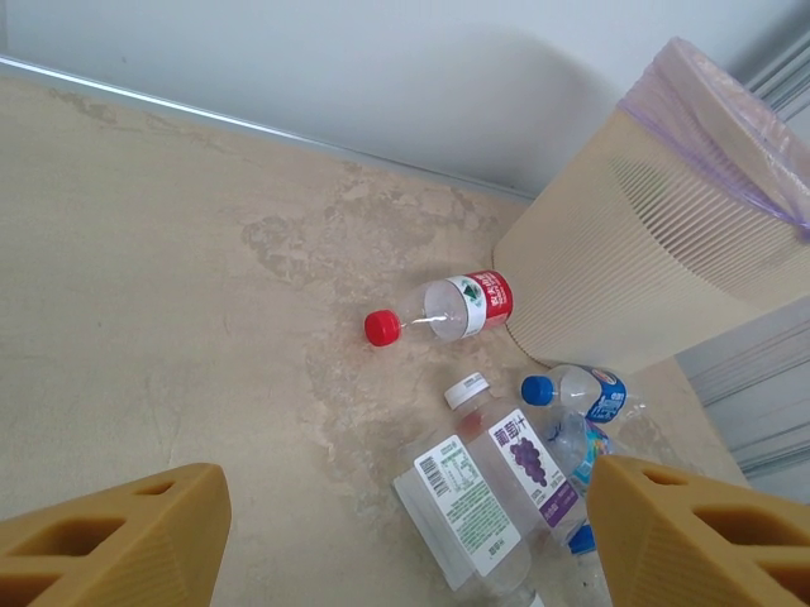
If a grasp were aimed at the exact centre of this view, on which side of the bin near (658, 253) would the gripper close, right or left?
left
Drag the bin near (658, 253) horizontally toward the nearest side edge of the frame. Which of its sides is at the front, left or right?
right
